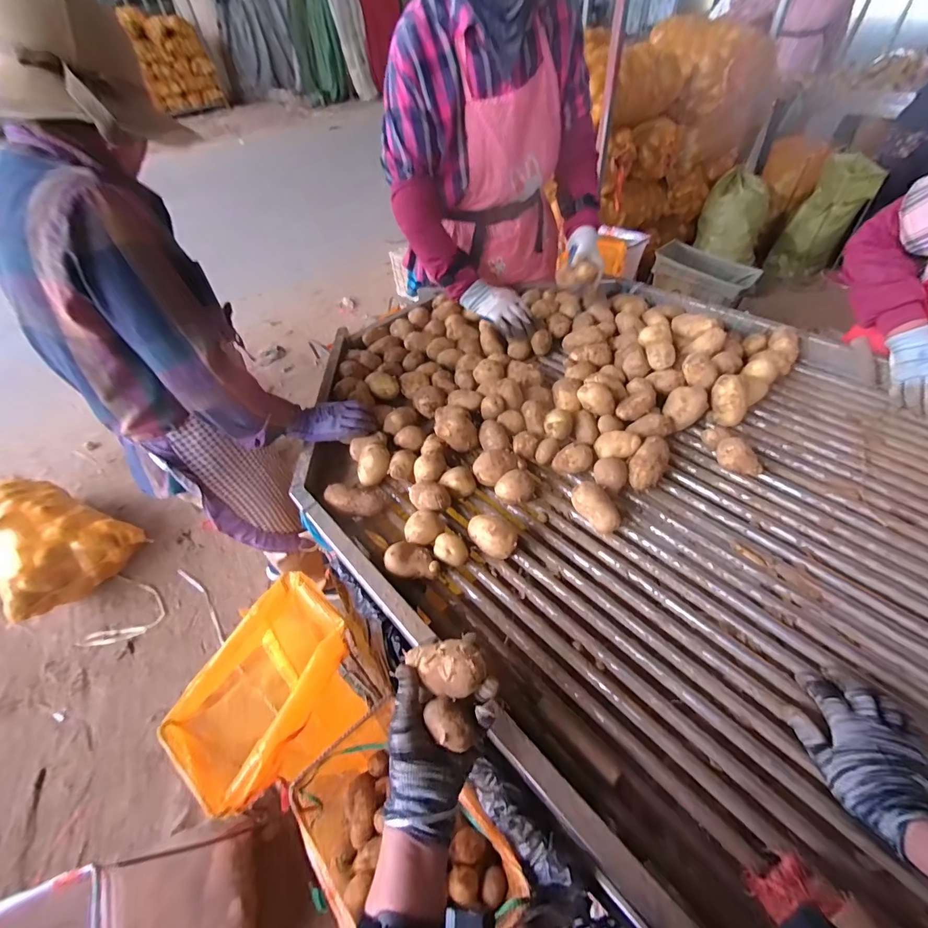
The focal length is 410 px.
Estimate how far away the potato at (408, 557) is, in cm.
62.6
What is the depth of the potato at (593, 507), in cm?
65.8
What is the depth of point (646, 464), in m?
0.674
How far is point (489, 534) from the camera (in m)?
0.613
